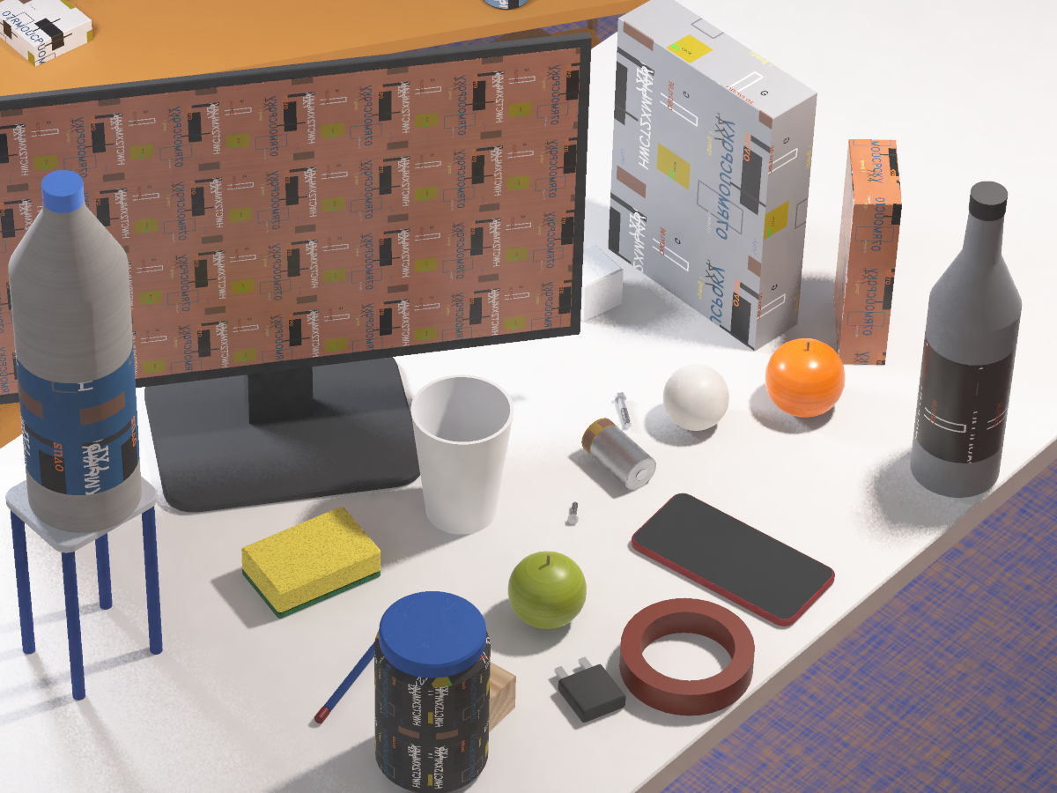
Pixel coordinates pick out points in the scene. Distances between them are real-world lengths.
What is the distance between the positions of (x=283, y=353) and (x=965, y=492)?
584 mm

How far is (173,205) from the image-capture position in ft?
10.76

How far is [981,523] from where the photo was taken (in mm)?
4489

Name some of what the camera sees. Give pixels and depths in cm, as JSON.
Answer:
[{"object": "bolt", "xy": [624, 411], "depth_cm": 349.6}, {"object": "monitor", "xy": [315, 245], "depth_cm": 333.9}]

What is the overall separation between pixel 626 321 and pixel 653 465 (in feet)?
0.68

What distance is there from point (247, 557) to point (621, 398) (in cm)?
38.0

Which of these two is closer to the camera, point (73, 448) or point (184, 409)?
point (73, 448)

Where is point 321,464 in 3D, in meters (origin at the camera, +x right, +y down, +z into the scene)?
(-0.174, 0.057, 3.435)

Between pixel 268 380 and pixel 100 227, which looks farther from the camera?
pixel 268 380

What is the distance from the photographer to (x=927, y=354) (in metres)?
3.36

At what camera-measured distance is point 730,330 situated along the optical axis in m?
3.58

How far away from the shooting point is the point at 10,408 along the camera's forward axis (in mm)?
4570

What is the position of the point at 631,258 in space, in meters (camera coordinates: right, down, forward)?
(0.092, -0.123, 3.642)

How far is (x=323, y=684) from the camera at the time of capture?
3.26 metres

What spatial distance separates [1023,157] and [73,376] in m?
1.11

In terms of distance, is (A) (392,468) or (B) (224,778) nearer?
(B) (224,778)

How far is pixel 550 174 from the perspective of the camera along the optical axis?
10.952ft

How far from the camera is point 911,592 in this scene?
4408 millimetres
